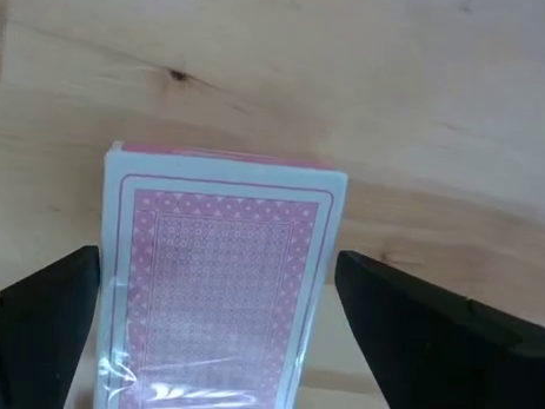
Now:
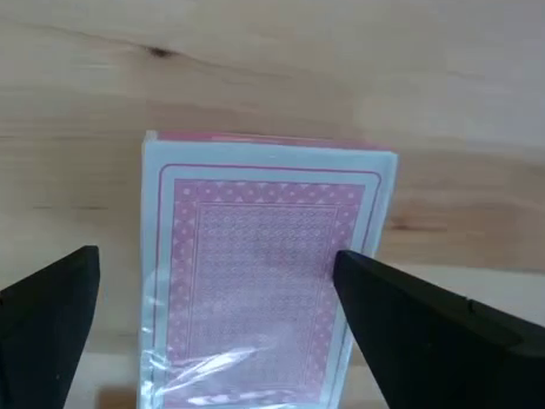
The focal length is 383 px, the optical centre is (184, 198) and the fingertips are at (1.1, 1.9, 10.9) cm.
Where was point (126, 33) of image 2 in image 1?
[150, 53]
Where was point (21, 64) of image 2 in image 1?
[48, 71]
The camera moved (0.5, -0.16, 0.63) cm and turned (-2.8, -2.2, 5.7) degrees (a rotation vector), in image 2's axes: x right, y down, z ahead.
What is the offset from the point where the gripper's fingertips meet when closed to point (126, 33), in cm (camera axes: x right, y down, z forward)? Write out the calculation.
In image 1: (150, 53)
Lens distortion: small
With the camera's turn undone = (150, 53) rotated by (2.8, 2.2, -5.7) degrees = (149, 35)
Parallax in x = 149 - 126 = 23 px
Pixels from centre = 149 - 184 = -35 px
Depth = (focal length × move right - pixels from centre × move ahead) / parallax = (383 × 0.5 - (-35) × 0.63) / 23 = (191.5 - (-22.05)) / 23 = 213.55 / 23 = 9.3 cm
Right of the camera = (x - centre x) × depth / focal length = (126 - 184) × 9.3 / 383 = -1.4 cm
Down from the camera = (y - centre y) × depth / focal length = (33 - 198) × 9.3 / 383 = -4.0 cm
From the fingertips = (right, down, depth) - fingertips = (-1.4, -4.0, 9.3) - (1.1, 1.9, 10.9) = (-2.5, -5.9, -1.6) cm
Between the fingers? no
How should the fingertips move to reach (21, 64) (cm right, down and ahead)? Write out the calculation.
In image 1: (48, 71)
Lens distortion: small
With the camera's turn undone = (48, 71) rotated by (2.8, 2.2, -5.7) degrees = (49, 65)
Parallax in x = 49 - 21 = 28 px
Pixels from centre = 49 - 184 = -135 px
Depth = (focal length × move right - pixels from centre × move ahead) / parallax = (383 × 0.5 - (-135) × 0.63) / 28 = (191.5 - (-85.05)) / 28 = 276.55 / 28 = 9.9 cm
Right of the camera = (x - centre x) × depth / focal length = (21 - 184) × 9.9 / 383 = -4.2 cm
Down from the camera = (y - centre y) × depth / focal length = (64 - 198) × 9.9 / 383 = -3.5 cm
From the fingertips = (right, down, depth) - fingertips = (-4.2, -3.5, 9.9) - (1.1, 1.9, 10.9) = (-5.3, -5.4, -1.0) cm
Between the fingers? no
